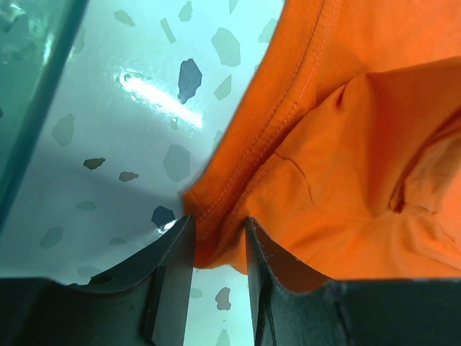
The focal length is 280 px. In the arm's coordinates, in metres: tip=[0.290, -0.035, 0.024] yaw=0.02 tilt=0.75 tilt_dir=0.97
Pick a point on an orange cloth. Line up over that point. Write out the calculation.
Orange cloth: at (348, 163)
Where the gripper would land: (211, 215)
Offset right in the picture: about 0.104 m
Offset up in the picture: about 0.019 m
Picture right, in the arm's axes = (cos(yaw), sin(yaw)) = (cos(0.02), sin(0.02)) = (1.000, 0.020)
Picture up, in the arm's axes = (-sin(yaw), cos(yaw)) = (-0.020, 1.000)
Move = offset right * picture right + offset up * picture up = 0.104 * (1.000, 0.020) + 0.019 * (-0.020, 1.000) = (0.104, 0.021) m
Goal = tip + move = (0.290, -0.035) + (0.104, 0.021) = (0.394, -0.014) m
Length of the move = sqrt(0.104^2 + 0.021^2) = 0.106 m
Already lined up (within 0.02 m)? 0.106 >= 0.02, so no
